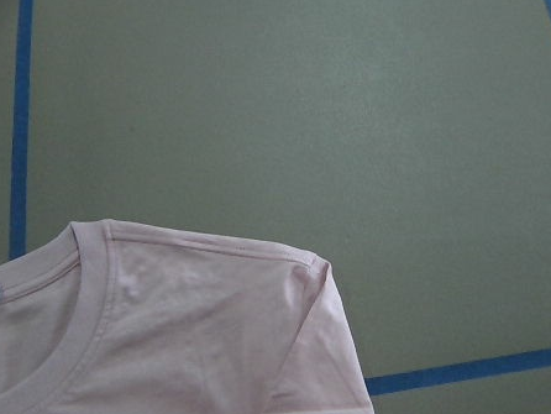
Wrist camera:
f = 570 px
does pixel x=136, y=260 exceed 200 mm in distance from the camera yes
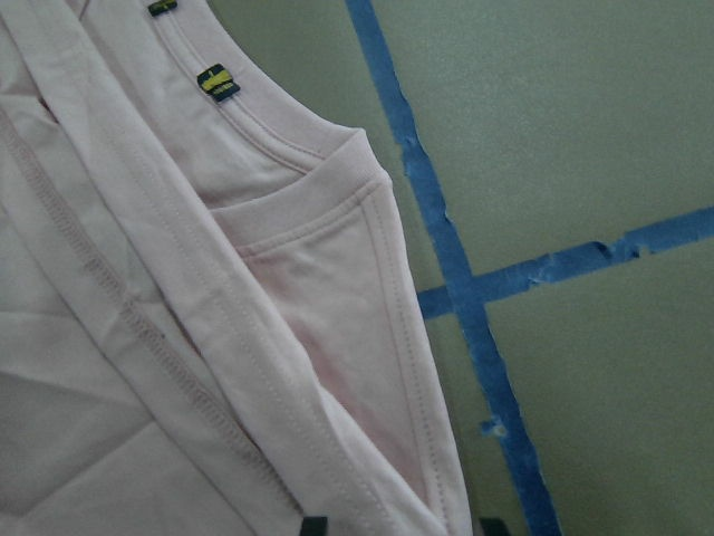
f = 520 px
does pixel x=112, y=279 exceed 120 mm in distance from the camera yes
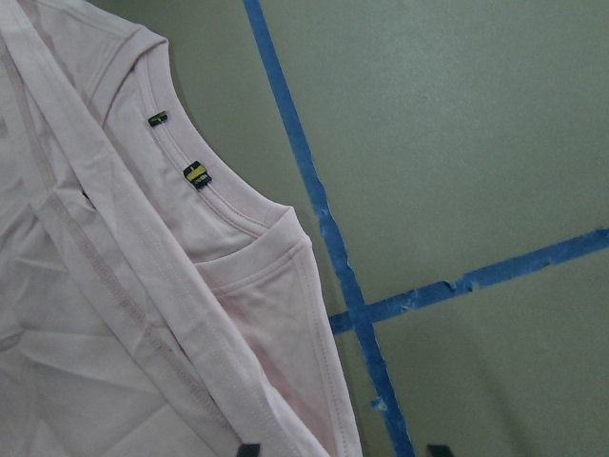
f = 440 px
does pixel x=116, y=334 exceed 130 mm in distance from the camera yes
